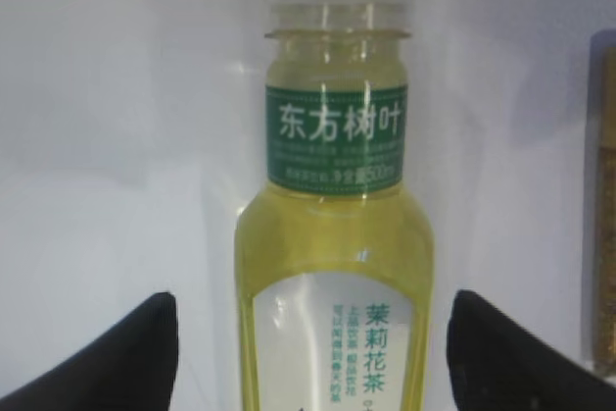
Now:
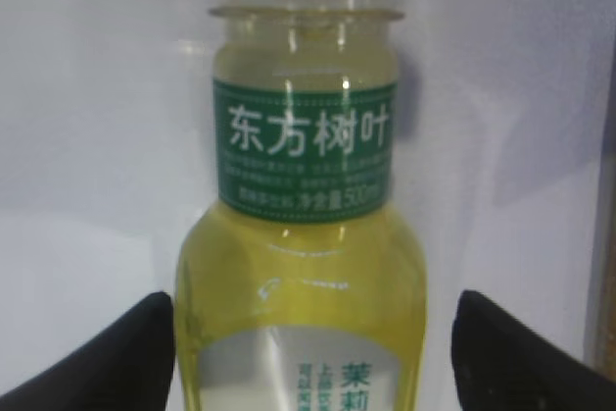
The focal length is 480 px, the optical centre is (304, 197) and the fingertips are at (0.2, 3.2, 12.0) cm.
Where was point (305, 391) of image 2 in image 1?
[337, 328]
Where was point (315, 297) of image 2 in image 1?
[345, 251]
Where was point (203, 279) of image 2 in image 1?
[257, 238]
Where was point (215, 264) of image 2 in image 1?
[267, 227]
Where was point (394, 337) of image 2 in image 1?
[407, 287]
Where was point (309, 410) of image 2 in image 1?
[341, 344]
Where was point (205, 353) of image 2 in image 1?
[259, 296]
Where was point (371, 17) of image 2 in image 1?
[386, 35]
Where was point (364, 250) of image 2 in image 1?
[383, 216]
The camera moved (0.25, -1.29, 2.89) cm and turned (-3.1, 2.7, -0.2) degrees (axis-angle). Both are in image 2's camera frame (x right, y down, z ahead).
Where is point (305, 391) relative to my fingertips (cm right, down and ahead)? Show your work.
Same point in image 1: (337, 328)
Lens distortion: small
Without the rotation = (337, 328) rotated by (3.1, -2.7, 0.2) degrees = (314, 300)
Parallax in y = 300 - 391 = -91 px
Pixels from centre = 300 - 197 = 103 px
Depth = (focal length * move down - pixels from centre * move ahead) / parallax = (480 * (-1.29) - 103 * 2.89) / (-91) = (-619.2 - 297.67) / (-91) = -916.87 / (-91) = 10.1 cm
Right of the camera = (x - centre x) * depth / focal length = (305 - 304) * 10.1 / 480 = 0.0 cm
Down from the camera = (y - centre y) * depth / focal length = (391 - 197) * 10.1 / 480 = 4.1 cm
Offset = (right, down, depth) - fingertips = (0.0, 4.1, 10.1) - (0.2, 3.2, 12.0) = (-0.2, 0.9, -1.9) cm
Between the fingers? yes
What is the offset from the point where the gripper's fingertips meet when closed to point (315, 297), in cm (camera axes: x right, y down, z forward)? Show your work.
Same point in image 1: (345, 251)
Lens distortion: small
Without the rotation = (345, 251) rotated by (3.1, -2.7, 0.2) degrees = (322, 225)
Parallax in y = 225 - 297 = -72 px
Pixels from centre = 225 - 197 = 28 px
Depth = (focal length * move down - pixels from centre * move ahead) / parallax = (480 * (-1.29) - 28 * 2.89) / (-72) = (-619.2 - 80.92) / (-72) = -700.12 / (-72) = 9.7 cm
Right of the camera = (x - centre x) * depth / focal length = (315 - 304) * 9.7 / 480 = 0.2 cm
Down from the camera = (y - centre y) * depth / focal length = (297 - 197) * 9.7 / 480 = 2.0 cm
Offset = (right, down, depth) - fingertips = (0.2, 2.0, 9.7) - (0.2, 3.2, 12.0) = (0.0, -1.2, -2.3) cm
Between the fingers? no
